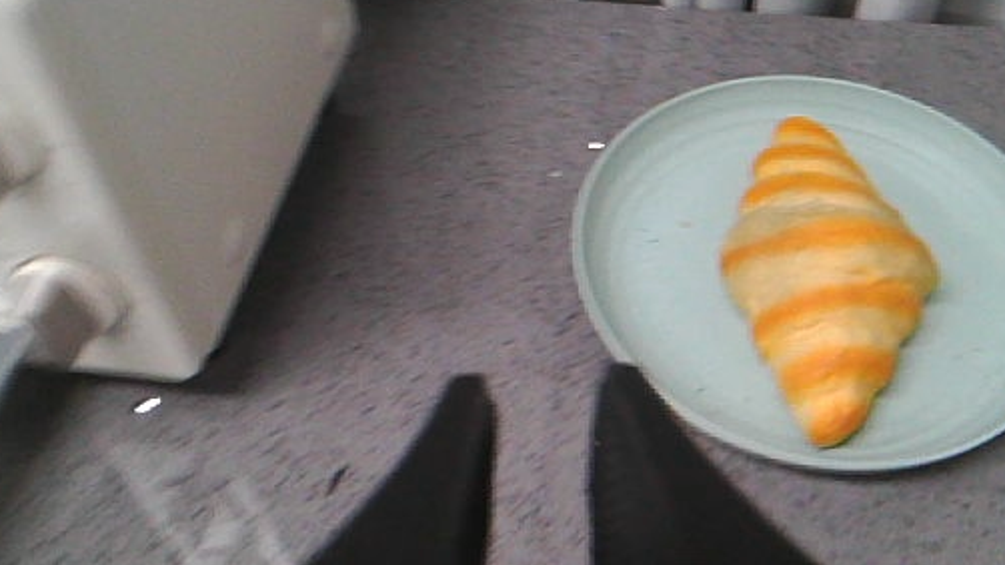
[INFO] the bread_width: 9.1 cm.
